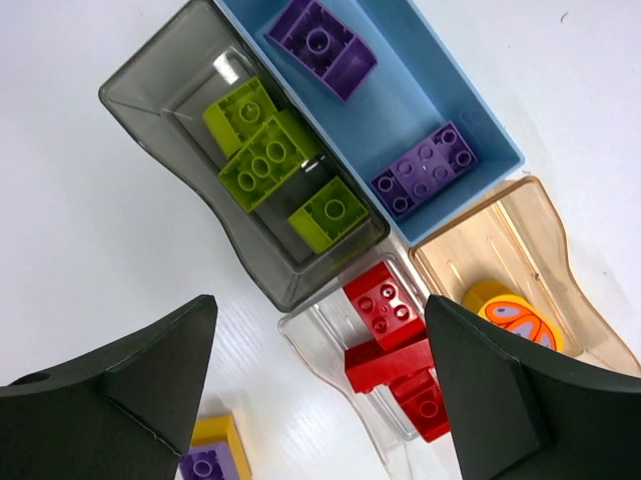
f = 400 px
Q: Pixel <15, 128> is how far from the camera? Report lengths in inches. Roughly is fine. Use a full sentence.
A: Relative to the camera, pixel <15, 128> sits at a depth of 11 inches.
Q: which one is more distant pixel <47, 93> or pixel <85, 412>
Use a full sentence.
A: In terms of distance to the camera, between pixel <47, 93> and pixel <85, 412> the larger belongs to pixel <47, 93>.
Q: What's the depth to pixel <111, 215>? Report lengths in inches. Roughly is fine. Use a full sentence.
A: The camera depth at pixel <111, 215> is 11 inches.
